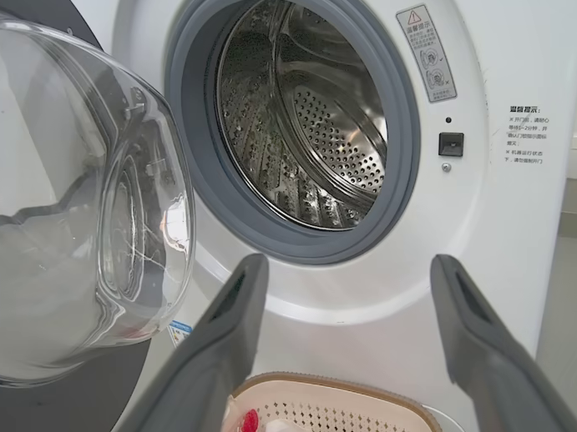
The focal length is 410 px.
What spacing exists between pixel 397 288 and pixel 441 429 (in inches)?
6.83

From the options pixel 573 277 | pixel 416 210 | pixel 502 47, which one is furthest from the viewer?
pixel 573 277

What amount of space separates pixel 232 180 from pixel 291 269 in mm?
167

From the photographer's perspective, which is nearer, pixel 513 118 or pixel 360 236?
pixel 513 118

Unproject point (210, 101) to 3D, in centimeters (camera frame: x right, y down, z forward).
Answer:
(-10.9, -15.8, 59.0)

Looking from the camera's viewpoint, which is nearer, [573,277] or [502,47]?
[502,47]

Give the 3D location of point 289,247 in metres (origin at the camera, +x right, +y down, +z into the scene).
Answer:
(0.000, 0.042, 0.539)

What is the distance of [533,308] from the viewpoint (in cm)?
36.2

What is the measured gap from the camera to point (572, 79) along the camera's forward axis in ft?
0.922

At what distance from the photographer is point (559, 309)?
2.613 ft

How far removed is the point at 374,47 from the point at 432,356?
34.0 centimetres

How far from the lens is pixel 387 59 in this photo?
36.7 cm

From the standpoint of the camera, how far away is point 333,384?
1.794ft

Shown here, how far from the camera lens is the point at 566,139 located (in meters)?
0.298

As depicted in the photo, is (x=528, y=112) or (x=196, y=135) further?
(x=196, y=135)

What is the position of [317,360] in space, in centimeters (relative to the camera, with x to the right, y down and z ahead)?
(4.0, 20.6, 57.0)

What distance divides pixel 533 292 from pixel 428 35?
9.87 inches

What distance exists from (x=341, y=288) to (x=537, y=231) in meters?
0.247

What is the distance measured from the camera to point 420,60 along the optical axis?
35.3cm

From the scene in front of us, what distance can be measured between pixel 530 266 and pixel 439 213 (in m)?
0.098

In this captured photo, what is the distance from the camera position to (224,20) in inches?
19.25

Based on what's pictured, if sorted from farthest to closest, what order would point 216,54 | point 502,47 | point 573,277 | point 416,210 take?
point 573,277
point 216,54
point 416,210
point 502,47

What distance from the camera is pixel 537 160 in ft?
1.028
